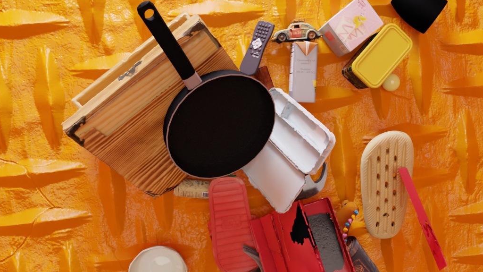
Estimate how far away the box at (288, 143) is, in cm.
85.4
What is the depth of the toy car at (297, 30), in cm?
92.2
